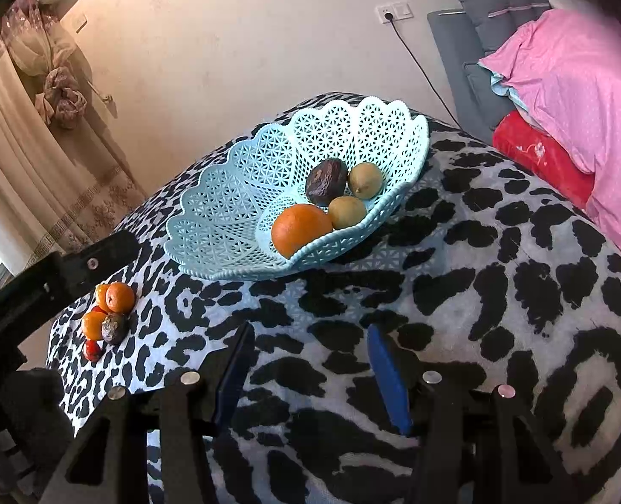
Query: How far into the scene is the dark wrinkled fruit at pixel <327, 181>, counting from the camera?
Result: Approximately 19cm
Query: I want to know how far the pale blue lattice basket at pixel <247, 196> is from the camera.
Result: Approximately 26cm
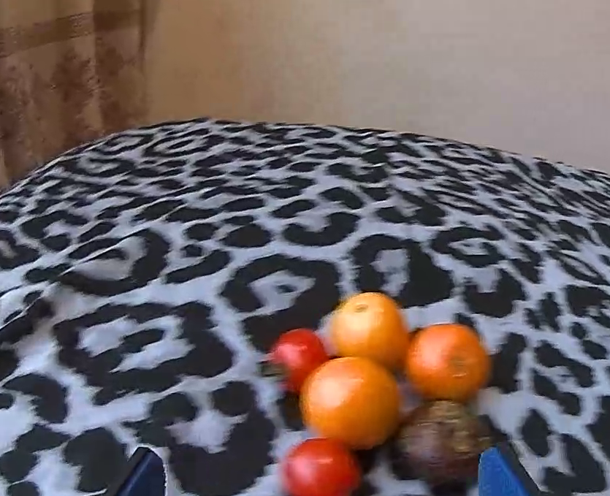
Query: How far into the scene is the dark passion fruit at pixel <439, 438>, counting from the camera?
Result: Approximately 16cm
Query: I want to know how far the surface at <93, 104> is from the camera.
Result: Approximately 86cm
